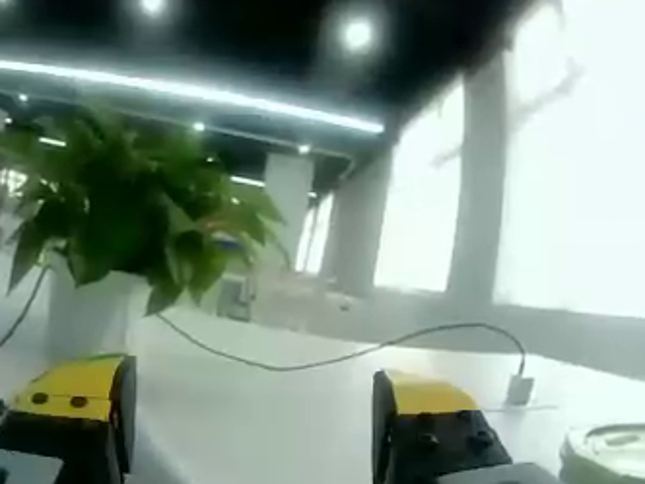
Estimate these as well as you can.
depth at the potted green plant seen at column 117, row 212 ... 36 cm
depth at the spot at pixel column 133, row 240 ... 37 cm
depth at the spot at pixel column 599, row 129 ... 163 cm
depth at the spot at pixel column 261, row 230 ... 51 cm
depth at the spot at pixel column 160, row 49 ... 338 cm
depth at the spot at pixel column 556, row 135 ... 197 cm
